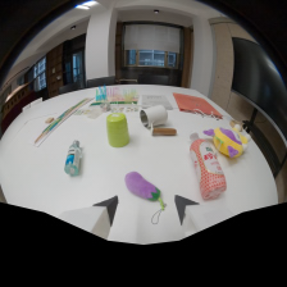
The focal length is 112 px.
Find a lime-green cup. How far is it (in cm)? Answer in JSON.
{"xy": [117, 130], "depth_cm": 30.9}
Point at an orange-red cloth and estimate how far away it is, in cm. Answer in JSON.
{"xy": [196, 104], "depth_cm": 66.9}
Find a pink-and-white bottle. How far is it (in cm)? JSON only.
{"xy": [208, 168], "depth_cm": 20.8}
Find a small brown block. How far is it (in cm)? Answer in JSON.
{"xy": [164, 131], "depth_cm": 38.1}
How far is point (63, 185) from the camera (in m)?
0.223
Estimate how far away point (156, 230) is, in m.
0.164
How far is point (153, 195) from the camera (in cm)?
20.3
